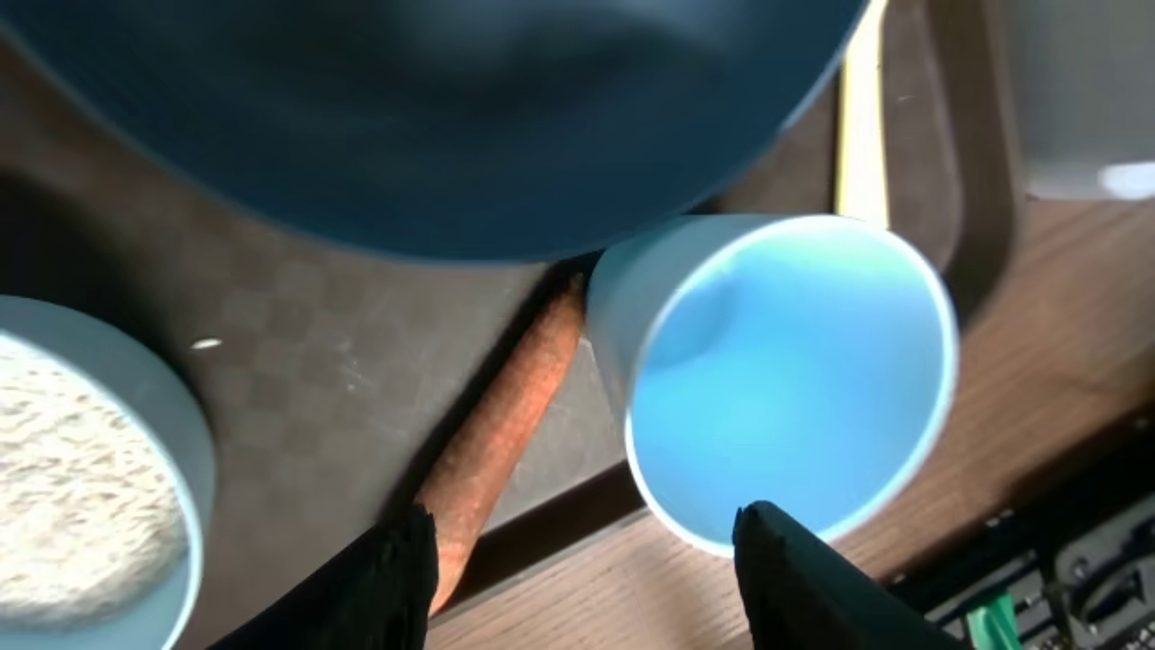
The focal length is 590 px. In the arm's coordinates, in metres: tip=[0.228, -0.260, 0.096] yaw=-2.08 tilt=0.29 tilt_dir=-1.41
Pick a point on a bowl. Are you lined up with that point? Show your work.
Bowl: at (85, 343)
Where the gripper would land: (512, 357)
Offset right in the image ≈ -0.105 m
Offset up in the image ≈ 0.014 m
Image right, in the arm's axes = (cos(yaw), sin(yaw)) = (cos(-2.08), sin(-2.08)) = (-0.487, -0.873)
Image up, in the arm's axes = (-sin(yaw), cos(yaw)) = (0.873, -0.487)
Move = offset right × image right + offset up × image up = -0.105 × (-0.487, -0.873) + 0.014 × (0.873, -0.487) = (0.063, 0.085) m
New position = tip + move = (0.228, -0.260) + (0.063, 0.085) = (0.291, -0.175) m
Distance to move = √(0.063² + 0.085²) = 0.106 m
Lined up (within 0.02 m)? 0.106 ≥ 0.02, so no
